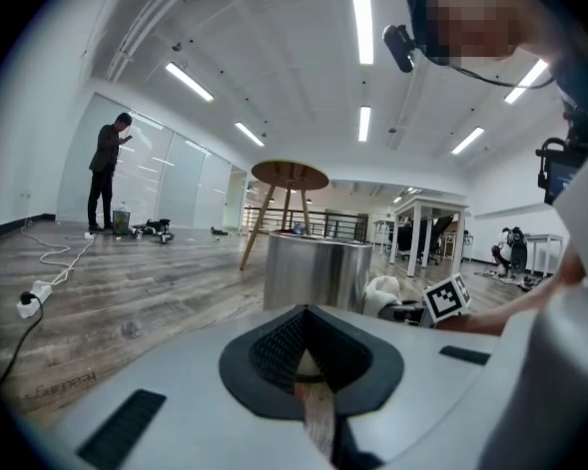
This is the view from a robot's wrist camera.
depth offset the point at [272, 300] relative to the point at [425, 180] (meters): -3.3
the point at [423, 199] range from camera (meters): 1.1
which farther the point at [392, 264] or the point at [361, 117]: point at [361, 117]
